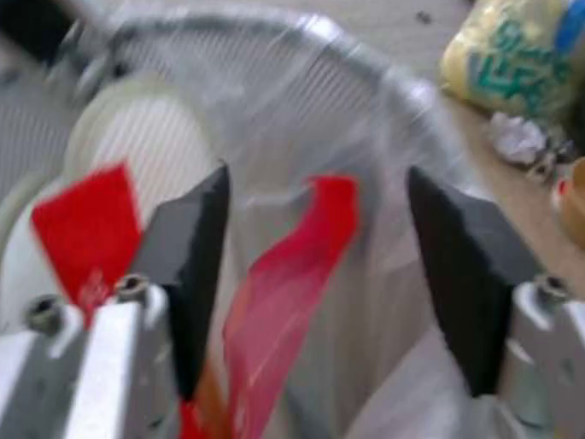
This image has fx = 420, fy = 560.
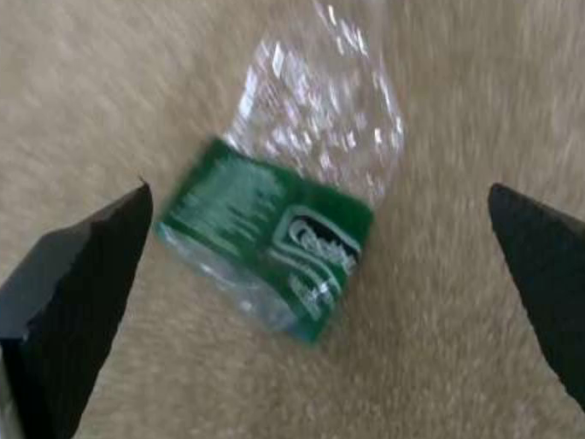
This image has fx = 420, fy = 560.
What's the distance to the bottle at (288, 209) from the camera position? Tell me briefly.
Around 17.3 centimetres.
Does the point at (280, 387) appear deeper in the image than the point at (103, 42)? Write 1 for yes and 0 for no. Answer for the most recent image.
0
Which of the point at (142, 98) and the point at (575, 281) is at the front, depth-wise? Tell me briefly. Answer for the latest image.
The point at (575, 281), I think.
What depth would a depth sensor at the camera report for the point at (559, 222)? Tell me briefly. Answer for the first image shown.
76.2 centimetres or so.
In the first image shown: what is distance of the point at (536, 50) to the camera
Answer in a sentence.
The point at (536, 50) sits about 86.8 centimetres away.
